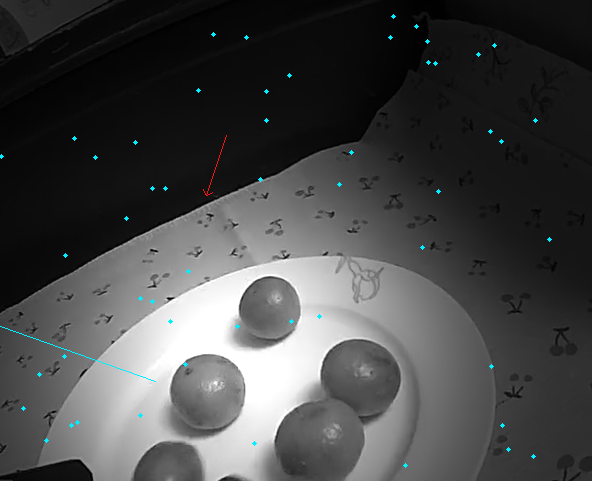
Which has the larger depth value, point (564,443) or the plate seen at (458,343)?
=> The plate seen at (458,343) sits farther back.
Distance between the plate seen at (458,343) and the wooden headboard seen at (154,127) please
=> That's roughly 287 millimeters.
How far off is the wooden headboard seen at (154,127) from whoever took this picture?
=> The camera is 428 millimeters from the wooden headboard seen at (154,127).
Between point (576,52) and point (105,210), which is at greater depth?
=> point (105,210)
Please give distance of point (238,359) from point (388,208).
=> 143 millimeters or so.
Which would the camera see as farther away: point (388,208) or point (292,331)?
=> The farther one is point (388,208).
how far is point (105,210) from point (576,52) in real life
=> Close to 350 millimeters.
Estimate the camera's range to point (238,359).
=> It's 280 millimeters away.
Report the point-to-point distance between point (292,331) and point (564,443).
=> About 139 millimeters, straight-line.
